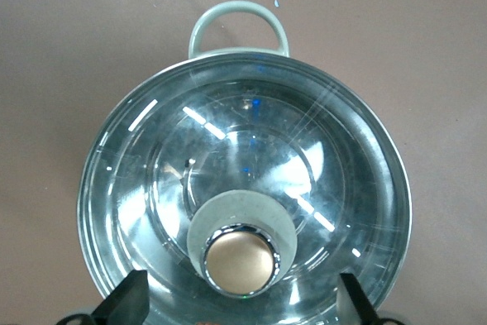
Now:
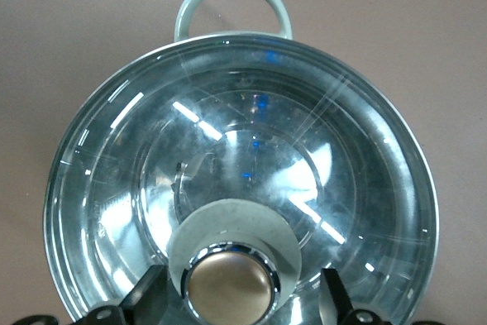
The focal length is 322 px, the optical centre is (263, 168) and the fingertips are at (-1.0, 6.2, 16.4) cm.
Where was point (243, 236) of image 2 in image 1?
[250, 220]
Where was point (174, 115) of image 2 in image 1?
[183, 118]
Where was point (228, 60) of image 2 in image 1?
[234, 73]
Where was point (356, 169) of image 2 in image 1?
[344, 165]
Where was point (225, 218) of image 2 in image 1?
[234, 206]
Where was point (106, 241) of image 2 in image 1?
[122, 230]
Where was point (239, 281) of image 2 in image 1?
[247, 255]
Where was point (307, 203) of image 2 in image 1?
[301, 195]
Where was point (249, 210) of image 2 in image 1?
[254, 199]
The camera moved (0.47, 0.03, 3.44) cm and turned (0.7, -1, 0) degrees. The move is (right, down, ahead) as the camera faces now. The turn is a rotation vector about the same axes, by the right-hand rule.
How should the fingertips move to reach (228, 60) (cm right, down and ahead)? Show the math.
In image 1: (234, 73)
Lens distortion: small
Without the rotation = (234, 73) rotated by (-0.7, 1, 0) degrees = (240, 77)
Disparity in y = 77 - 60 = 17 px
Pixels from centre = 77 - 168 = -91 px
Depth = (focal length * move down - pixels from centre * move ahead) / disparity = (322 * 0.03 - (-91) * 3.44) / 17 = (9.66 - (-313.04)) / 17 = 322.7 / 17 = 19.0 cm
Right of the camera = (x - centre x) * depth / focal length = (228 - 263) * 19.0 / 322 = -2.1 cm
Down from the camera = (y - centre y) * depth / focal length = (60 - 168) * 19.0 / 322 = -6.4 cm
From the fingertips = (right, down, depth) - fingertips = (-2.1, -6.4, 19.0) - (-1.0, 6.2, 16.4) = (-1.1, -12.6, 2.6) cm
Is that point where the fingertips would close? no
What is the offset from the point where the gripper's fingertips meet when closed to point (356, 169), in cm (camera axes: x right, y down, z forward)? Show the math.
In image 1: (344, 165)
Lens distortion: small
Without the rotation = (344, 165) rotated by (-0.7, 1, 0) degrees = (350, 169)
Disparity in x = 350 - 356 = -6 px, too small to triangulate
Estimated depth: about 24.2 cm
Right of the camera = (x - centre x) * depth / focal length = (356 - 263) * 24.2 / 322 = 7.0 cm
Down from the camera = (y - centre y) * depth / focal length = (169 - 168) * 24.2 / 322 = 0.1 cm
From the fingertips = (right, down, depth) - fingertips = (7.0, 0.1, 24.2) - (-1.0, 6.2, 16.4) = (8.0, -6.1, 7.8) cm
Is that point where the fingertips would close? no
